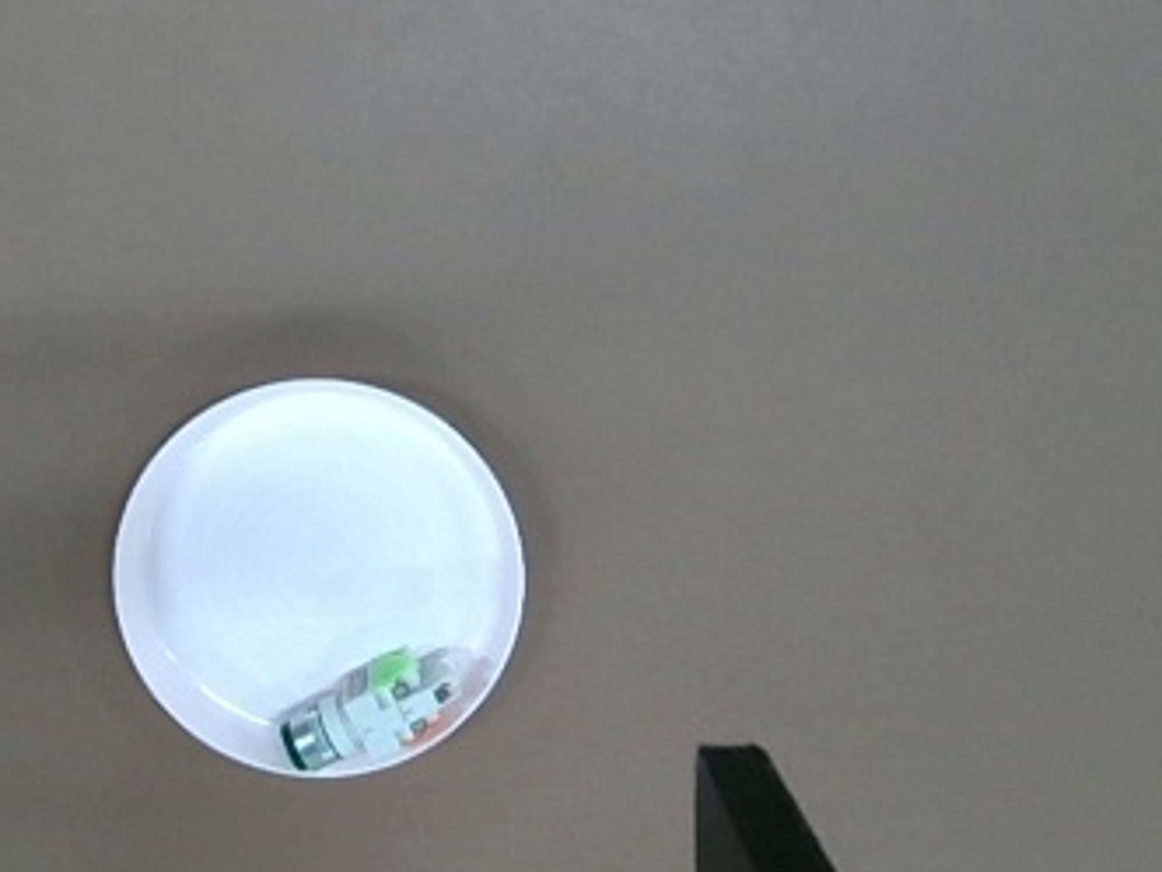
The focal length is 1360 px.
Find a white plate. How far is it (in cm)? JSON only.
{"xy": [313, 530], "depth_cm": 61.9}
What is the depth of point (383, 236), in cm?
60.7
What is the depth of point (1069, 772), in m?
0.63
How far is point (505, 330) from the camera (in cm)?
61.0
